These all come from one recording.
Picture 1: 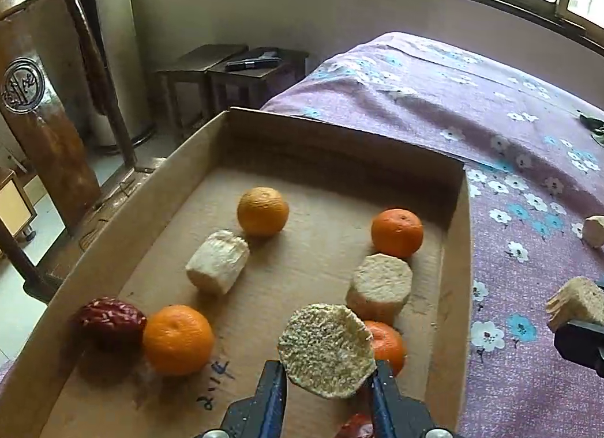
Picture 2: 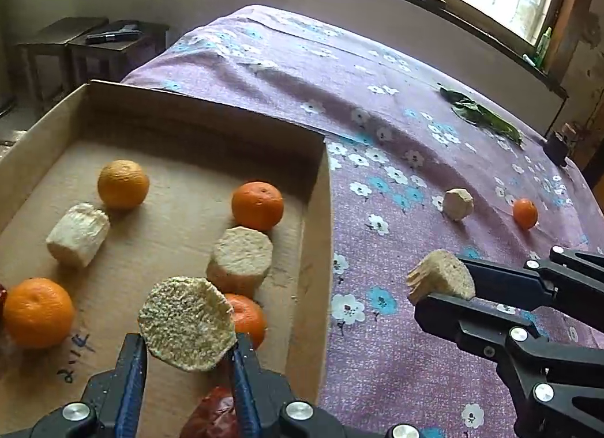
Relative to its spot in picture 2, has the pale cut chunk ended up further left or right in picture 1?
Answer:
right
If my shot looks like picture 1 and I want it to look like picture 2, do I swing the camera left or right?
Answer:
right
